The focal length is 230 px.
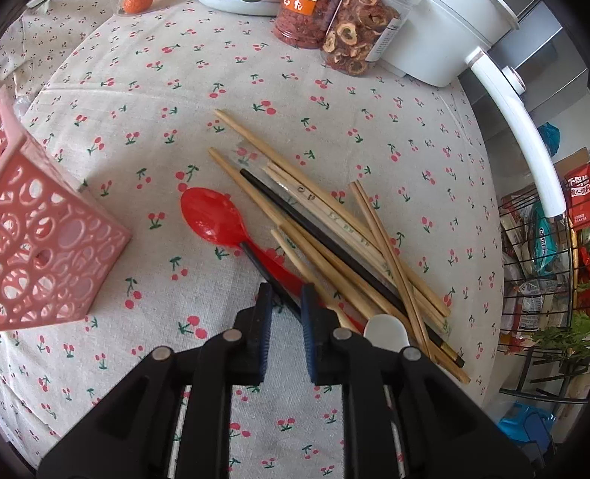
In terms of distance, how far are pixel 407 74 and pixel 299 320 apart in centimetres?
30.8

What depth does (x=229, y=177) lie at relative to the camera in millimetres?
134

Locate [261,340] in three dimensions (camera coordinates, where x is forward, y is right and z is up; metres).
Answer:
(0.079, -0.012, -0.037)

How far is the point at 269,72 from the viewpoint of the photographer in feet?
0.51

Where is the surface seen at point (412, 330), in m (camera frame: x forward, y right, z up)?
(0.138, 0.083, -0.064)

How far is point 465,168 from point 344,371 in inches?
10.17

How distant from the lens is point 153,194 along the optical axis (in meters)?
0.12

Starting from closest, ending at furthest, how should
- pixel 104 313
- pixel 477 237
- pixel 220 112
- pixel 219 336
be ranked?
pixel 219 336 → pixel 104 313 → pixel 220 112 → pixel 477 237

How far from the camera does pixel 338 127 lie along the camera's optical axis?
0.16m

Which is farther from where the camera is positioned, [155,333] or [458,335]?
[458,335]

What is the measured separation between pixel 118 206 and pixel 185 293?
0.229ft

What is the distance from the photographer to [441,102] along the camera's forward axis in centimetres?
22.2

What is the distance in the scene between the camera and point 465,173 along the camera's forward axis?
0.20 metres

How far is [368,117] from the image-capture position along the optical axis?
174 millimetres

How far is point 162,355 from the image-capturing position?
6.4cm

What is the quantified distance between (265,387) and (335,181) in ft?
0.46

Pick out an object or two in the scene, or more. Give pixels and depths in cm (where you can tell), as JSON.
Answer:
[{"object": "red spoon", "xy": [209, 214], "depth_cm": 12.1}, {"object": "cherry-print tablecloth", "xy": [258, 90], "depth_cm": 15.0}, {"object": "pink perforated holder", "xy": [44, 244]}]

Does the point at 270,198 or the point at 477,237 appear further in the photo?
the point at 477,237
